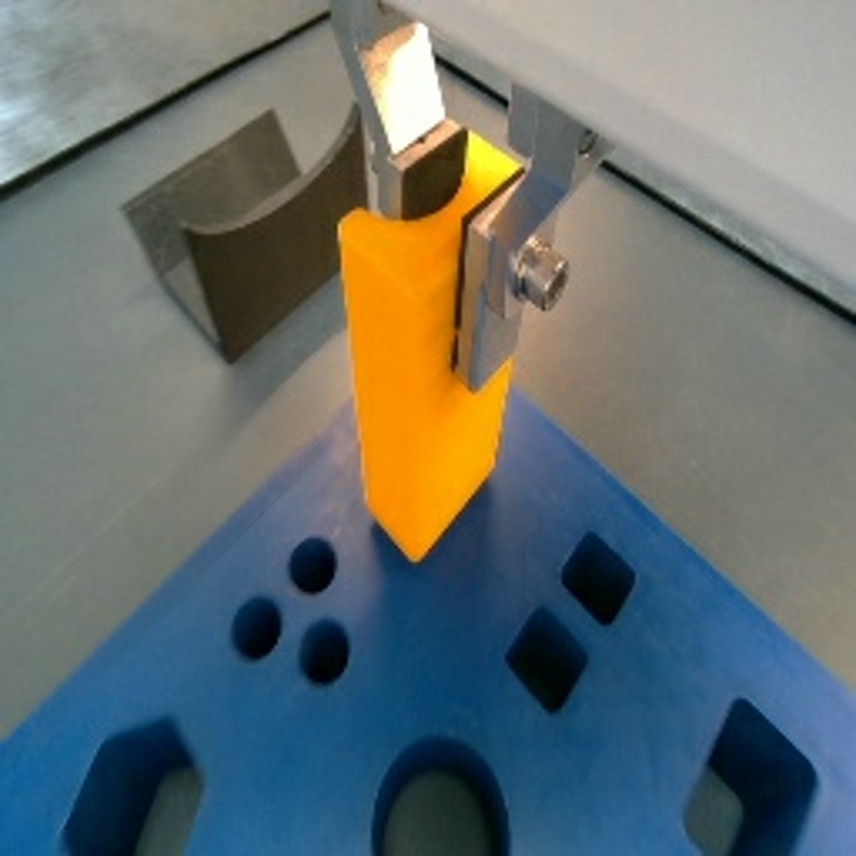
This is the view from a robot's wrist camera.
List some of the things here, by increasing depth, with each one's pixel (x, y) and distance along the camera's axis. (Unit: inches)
blue board with holes: [596, 687]; 7.1 in
gray metal bracket: [239, 235]; 11.0 in

